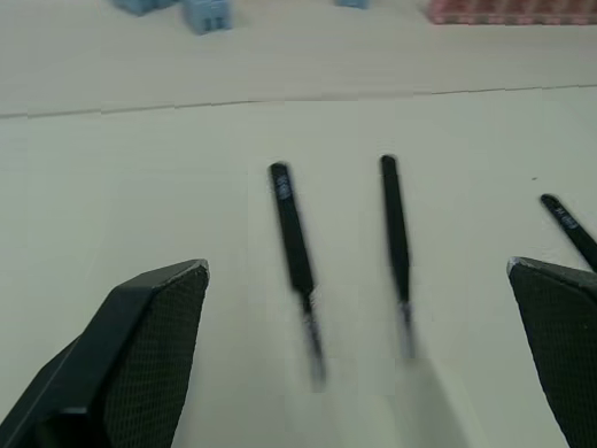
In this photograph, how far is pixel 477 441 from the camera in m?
0.13

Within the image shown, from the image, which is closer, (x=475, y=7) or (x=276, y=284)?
(x=276, y=284)

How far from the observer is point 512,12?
35.8cm

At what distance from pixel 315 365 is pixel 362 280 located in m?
0.04

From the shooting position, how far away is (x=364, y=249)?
0.627 ft

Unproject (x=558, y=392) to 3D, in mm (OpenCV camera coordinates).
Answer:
(48, 31, 80)

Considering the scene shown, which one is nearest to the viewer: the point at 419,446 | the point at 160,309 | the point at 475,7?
the point at 160,309

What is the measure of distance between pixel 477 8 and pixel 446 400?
1.060ft

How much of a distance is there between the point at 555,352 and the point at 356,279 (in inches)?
3.99

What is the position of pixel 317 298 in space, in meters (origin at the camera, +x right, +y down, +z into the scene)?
(0.007, 0.028, 0.173)

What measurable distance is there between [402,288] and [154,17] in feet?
0.98

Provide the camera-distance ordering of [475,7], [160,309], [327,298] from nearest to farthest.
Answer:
[160,309] → [327,298] → [475,7]

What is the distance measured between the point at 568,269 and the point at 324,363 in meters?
0.09

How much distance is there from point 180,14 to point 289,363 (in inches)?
12.21

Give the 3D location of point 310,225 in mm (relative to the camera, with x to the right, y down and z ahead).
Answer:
(5, 1, 201)

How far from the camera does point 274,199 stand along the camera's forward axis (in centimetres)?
20.9

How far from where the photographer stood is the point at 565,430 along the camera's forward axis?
0.08 metres

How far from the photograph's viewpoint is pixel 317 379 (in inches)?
5.87

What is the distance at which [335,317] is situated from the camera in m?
0.17

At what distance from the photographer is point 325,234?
0.647ft

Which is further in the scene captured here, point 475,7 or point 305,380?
point 475,7

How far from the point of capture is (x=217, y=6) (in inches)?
12.54

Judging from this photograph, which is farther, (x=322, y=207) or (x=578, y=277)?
(x=322, y=207)
